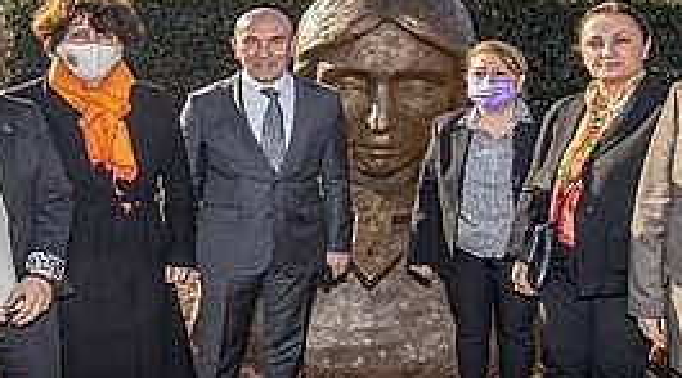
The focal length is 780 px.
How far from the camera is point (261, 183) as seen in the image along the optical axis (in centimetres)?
326

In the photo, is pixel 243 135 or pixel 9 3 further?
pixel 9 3

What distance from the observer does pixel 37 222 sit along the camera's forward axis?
8.48ft

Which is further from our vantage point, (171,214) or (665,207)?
(171,214)

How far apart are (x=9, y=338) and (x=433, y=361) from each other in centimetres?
250

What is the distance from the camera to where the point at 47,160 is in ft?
8.44

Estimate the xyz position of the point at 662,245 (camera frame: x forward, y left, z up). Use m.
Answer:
(2.51, -1.02, -0.18)

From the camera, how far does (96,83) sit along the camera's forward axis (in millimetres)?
2970

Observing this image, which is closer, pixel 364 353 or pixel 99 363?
pixel 99 363

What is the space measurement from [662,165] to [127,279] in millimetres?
2013

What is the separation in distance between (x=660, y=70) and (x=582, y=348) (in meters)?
5.59

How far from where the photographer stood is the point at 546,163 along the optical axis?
10.3 feet

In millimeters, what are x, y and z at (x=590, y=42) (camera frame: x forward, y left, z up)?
(2887, -920, 544)

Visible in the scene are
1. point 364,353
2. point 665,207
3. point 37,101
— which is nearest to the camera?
point 665,207

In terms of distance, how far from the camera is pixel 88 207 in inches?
117

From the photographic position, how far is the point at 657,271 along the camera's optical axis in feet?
8.32

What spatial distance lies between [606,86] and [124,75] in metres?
1.85

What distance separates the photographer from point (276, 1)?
23.9 ft

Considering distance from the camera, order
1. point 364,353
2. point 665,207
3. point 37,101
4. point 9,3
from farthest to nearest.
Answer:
1. point 9,3
2. point 364,353
3. point 37,101
4. point 665,207

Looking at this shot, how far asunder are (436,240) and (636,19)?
133cm

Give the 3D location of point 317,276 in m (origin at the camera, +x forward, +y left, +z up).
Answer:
(3.48, 0.11, -0.39)

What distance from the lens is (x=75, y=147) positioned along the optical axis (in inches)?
115

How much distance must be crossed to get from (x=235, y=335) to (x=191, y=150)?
825 mm
